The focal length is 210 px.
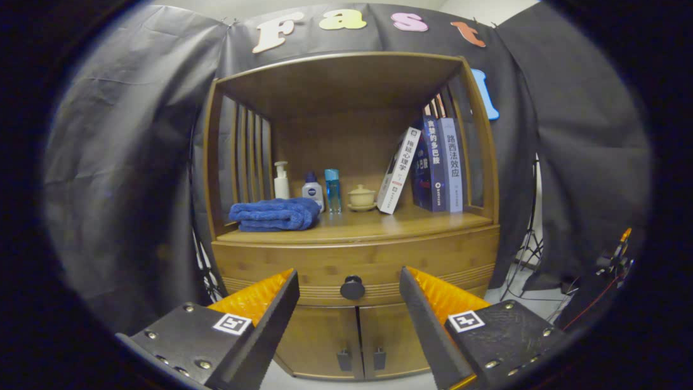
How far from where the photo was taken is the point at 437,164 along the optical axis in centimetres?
46.3

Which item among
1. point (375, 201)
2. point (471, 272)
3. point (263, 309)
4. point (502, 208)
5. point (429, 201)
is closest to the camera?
point (263, 309)

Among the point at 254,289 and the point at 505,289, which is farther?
the point at 505,289

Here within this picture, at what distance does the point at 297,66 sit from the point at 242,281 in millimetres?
498

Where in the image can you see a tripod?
(528,254)

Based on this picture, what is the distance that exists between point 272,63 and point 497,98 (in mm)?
1059

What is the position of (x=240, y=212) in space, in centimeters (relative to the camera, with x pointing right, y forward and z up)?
(-21.8, 38.9, -4.2)

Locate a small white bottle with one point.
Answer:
(312,190)

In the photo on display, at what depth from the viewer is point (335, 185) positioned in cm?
59.2

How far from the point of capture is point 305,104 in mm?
557

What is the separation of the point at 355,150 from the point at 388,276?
482 millimetres

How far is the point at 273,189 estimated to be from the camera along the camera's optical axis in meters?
0.642

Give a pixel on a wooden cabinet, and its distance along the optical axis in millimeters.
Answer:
[354, 254], 315 millimeters

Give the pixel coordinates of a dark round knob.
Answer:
[353,287]

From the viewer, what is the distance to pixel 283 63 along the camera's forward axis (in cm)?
32.6

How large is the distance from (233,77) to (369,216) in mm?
498

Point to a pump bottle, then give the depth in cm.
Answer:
(282, 181), 60.4 cm

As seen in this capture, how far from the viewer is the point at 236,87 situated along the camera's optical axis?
1.221 feet

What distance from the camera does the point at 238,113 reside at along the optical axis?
442 mm

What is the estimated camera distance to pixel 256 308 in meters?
0.087

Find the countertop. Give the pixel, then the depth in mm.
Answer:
[374, 223], 426 mm

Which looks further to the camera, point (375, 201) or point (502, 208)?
point (502, 208)

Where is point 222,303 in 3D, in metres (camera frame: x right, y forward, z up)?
(-0.069, 0.083, -0.068)
